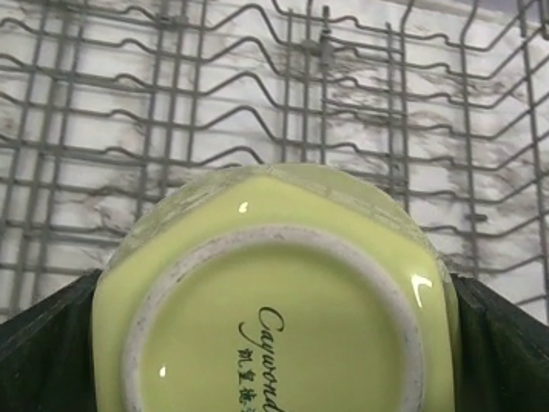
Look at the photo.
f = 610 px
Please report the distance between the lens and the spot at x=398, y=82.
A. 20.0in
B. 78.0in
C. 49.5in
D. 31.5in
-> A
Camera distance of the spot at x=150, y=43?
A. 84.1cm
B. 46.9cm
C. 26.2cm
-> B
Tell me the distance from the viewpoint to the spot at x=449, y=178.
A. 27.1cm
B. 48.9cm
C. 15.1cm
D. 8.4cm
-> B
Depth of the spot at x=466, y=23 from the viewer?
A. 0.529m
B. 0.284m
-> A
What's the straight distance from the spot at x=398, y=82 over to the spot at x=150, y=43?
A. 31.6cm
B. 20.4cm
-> B
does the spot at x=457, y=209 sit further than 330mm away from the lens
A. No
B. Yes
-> B
